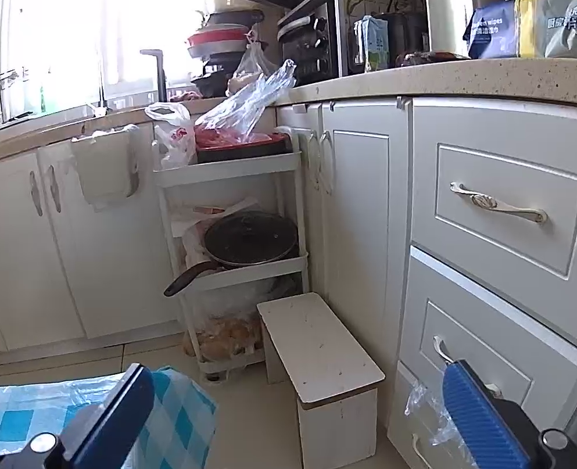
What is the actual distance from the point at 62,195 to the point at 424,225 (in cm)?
97.4

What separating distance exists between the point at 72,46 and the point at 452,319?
1772mm

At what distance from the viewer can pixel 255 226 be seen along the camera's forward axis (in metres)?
1.008

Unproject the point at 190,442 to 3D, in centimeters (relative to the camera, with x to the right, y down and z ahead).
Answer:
(-16.6, 34.1, 50.6)

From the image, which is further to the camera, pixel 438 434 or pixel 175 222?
pixel 175 222

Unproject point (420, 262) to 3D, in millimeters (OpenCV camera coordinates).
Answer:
(192, 38, 496)

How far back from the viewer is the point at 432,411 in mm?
483

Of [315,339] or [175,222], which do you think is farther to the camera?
[175,222]

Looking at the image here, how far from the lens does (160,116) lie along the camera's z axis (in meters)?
0.857

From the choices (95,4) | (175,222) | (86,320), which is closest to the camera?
(175,222)

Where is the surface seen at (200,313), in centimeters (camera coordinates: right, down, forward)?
(-24.3, 21.4, 94.8)

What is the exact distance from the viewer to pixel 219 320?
38.22 inches

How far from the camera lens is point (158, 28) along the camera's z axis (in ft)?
4.472

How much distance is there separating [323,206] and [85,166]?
616 mm

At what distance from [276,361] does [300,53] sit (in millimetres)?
1017

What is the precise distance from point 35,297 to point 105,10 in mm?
1282

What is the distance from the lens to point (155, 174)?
773 mm

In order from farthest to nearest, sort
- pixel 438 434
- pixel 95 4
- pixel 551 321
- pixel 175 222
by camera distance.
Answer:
pixel 95 4, pixel 175 222, pixel 438 434, pixel 551 321

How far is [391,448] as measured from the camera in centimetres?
70.3

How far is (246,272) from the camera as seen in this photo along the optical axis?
2.997ft

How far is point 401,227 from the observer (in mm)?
537

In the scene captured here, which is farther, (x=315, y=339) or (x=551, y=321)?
(x=315, y=339)

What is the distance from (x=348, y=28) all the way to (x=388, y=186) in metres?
0.640
